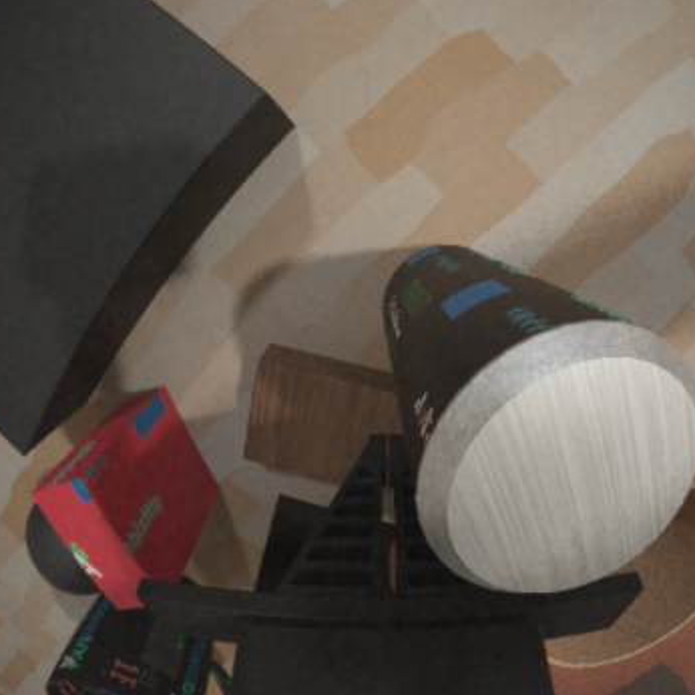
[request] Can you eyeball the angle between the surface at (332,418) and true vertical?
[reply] 90 degrees
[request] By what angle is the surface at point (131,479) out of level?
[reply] 90 degrees
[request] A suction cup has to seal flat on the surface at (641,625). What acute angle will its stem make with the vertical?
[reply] 90 degrees
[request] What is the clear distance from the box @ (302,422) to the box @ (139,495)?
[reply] 3 cm
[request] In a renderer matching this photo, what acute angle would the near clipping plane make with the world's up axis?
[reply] 73 degrees
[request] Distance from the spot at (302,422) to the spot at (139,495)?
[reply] 7 cm
